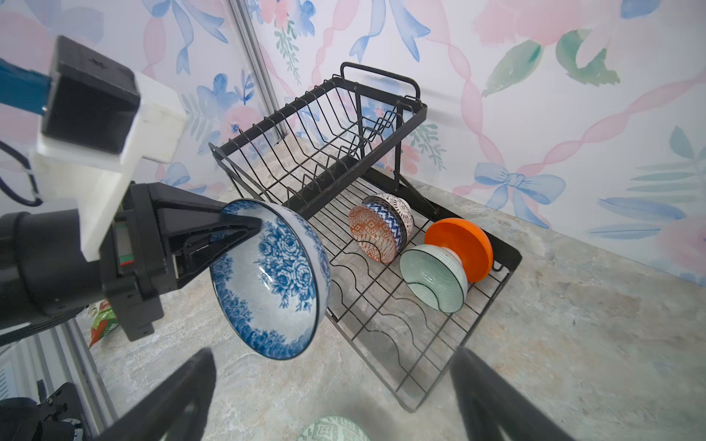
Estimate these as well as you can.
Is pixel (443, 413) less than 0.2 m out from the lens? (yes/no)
No
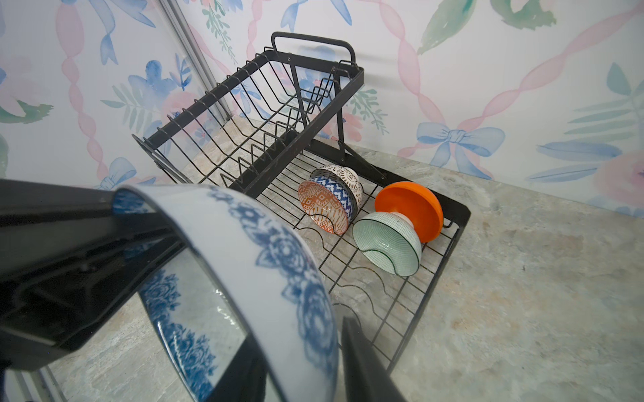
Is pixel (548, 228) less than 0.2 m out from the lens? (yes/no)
No
